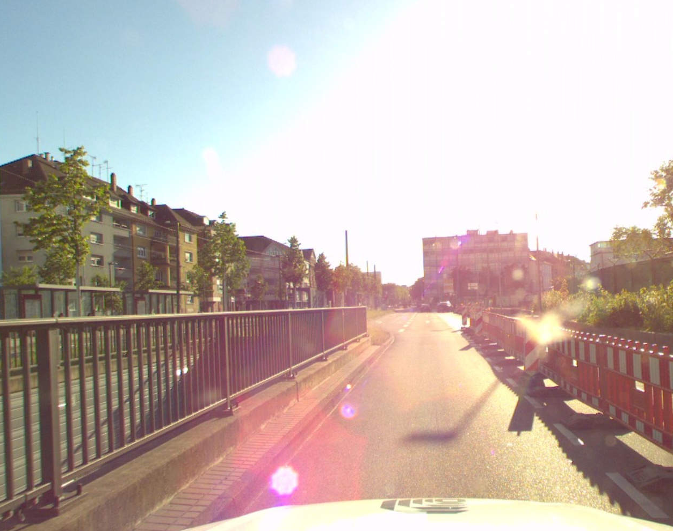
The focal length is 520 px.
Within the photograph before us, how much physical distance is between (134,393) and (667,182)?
71.1 meters

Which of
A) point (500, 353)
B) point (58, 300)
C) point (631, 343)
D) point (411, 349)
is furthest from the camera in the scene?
point (58, 300)

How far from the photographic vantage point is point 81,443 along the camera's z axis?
3304mm

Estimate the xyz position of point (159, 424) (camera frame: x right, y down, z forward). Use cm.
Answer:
(-132, 122, 420)

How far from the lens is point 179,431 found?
4.62 metres

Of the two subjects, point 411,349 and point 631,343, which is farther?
point 411,349

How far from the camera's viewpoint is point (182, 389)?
4598 mm

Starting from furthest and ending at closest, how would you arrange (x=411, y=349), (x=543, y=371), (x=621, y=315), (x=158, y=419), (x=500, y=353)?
1. (x=411, y=349)
2. (x=500, y=353)
3. (x=621, y=315)
4. (x=543, y=371)
5. (x=158, y=419)

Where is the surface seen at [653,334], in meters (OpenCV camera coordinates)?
(6.96, 1.49, 10.41)

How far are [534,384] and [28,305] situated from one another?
1169 inches

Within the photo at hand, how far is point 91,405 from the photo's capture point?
344 centimetres

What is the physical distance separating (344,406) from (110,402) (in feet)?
15.2

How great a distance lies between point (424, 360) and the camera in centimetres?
1350

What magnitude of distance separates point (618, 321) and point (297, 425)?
419 inches

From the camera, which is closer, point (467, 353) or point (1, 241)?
point (467, 353)

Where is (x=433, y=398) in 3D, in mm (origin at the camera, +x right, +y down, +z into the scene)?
(1581, 2111, 8113)

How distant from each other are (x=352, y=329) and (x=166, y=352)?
10246 millimetres

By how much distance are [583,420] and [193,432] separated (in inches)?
177

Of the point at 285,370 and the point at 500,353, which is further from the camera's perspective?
the point at 500,353

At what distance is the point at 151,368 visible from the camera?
13.5 ft

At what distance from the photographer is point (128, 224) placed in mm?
78146

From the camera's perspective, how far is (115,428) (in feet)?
11.8

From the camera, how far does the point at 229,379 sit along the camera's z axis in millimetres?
5522
